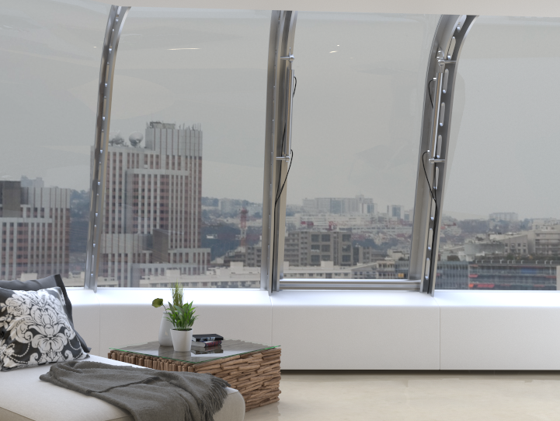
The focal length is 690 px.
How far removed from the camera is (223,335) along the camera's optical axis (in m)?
6.18

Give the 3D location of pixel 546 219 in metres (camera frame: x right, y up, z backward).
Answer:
(2.58, -0.09, -6.86)

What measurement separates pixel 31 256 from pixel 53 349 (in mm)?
2205

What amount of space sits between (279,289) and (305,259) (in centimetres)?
40

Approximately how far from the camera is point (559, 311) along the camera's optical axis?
6511 millimetres

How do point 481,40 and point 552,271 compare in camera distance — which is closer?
point 481,40

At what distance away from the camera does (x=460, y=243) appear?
6837 millimetres

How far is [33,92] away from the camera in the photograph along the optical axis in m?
5.76

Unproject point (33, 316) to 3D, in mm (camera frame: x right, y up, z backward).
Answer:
(-1514, -650, -4158)

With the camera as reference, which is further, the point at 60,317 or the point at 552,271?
the point at 552,271

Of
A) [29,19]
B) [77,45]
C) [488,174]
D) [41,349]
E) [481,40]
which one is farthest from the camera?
[488,174]

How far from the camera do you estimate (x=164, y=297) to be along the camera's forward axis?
247 inches

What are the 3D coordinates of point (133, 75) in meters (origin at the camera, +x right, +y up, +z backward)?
(-1.31, 1.21, -6.13)

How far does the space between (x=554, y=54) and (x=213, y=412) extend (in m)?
4.70

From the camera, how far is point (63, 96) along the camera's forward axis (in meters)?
5.93

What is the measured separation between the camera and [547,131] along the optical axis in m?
6.64

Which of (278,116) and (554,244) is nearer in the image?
(278,116)

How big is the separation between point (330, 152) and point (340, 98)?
510 millimetres

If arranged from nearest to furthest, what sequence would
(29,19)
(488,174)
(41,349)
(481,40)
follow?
(41,349), (29,19), (481,40), (488,174)

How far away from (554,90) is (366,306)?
266 centimetres

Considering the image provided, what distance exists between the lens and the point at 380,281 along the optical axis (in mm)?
6683

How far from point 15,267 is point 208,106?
2.27 m

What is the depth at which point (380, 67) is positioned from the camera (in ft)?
20.7
